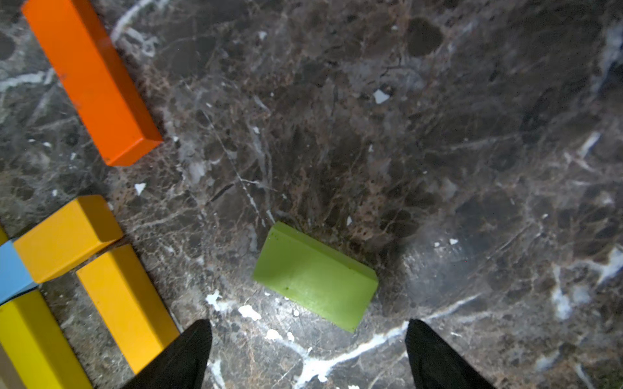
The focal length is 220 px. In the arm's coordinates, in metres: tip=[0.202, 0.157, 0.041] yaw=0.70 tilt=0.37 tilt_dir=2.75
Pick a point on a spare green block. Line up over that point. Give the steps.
Spare green block: at (314, 276)
Where the gripper would land: (316, 298)
Offset right in the picture ≈ -0.001 m
Offset up in the picture ≈ 0.011 m
Picture right, in the arm's axes = (cos(yaw), sin(yaw)) = (cos(0.70), sin(0.70)) = (0.765, 0.644)
Picture up, in the arm's axes = (-sin(yaw), cos(yaw)) = (-0.644, 0.765)
Move = offset right · picture right + offset up · picture up = -0.001 · (0.765, 0.644) + 0.011 · (-0.644, 0.765) = (-0.008, 0.008) m
Target = tip + move = (0.202, 0.157) + (-0.008, 0.008) = (0.194, 0.165) m
Length of the move = √((-0.008)² + 0.008²) = 0.011 m
Lined up before the move (within 0.02 m)? 0.011 < 0.02, so yes
